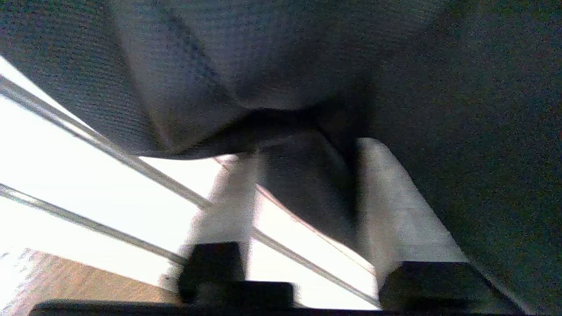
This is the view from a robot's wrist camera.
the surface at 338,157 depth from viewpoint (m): 0.15
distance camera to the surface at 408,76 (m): 0.13
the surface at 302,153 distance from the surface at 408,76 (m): 0.06
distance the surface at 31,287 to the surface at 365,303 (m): 0.30
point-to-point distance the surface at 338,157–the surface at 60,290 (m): 0.25
